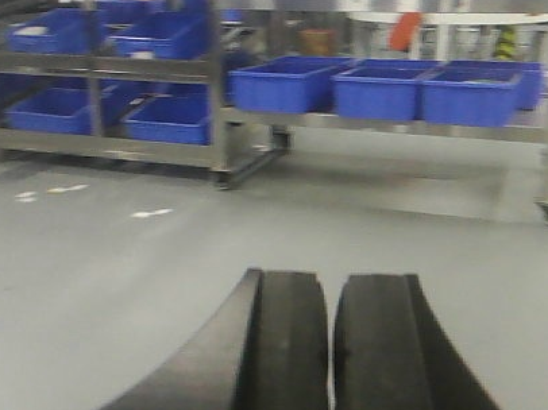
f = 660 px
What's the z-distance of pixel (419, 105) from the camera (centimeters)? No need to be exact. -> 244 cm
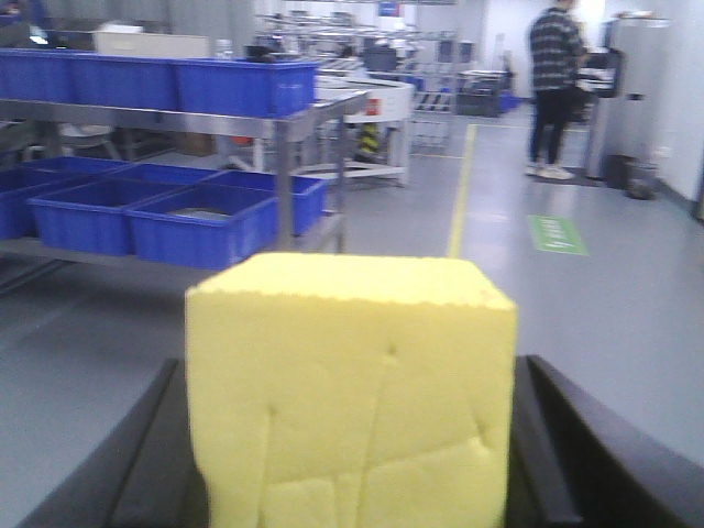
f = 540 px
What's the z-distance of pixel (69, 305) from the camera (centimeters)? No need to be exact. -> 231 cm
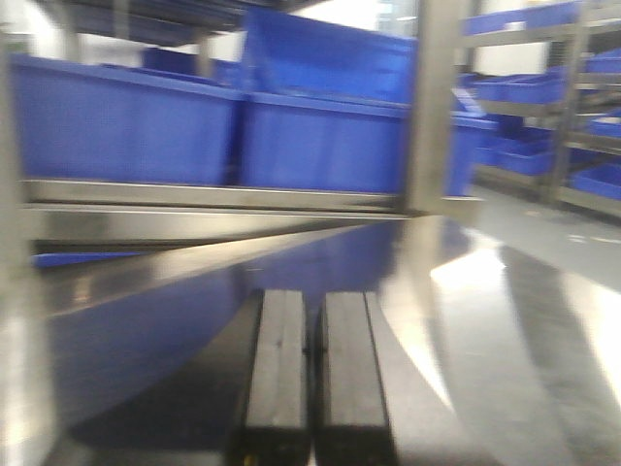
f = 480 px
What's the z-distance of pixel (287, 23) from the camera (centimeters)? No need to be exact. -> 97 cm
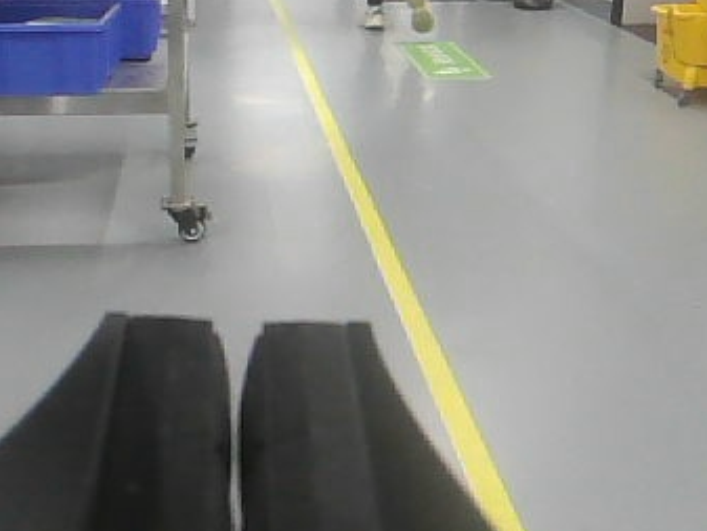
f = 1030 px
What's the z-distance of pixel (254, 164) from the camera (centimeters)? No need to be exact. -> 304 cm
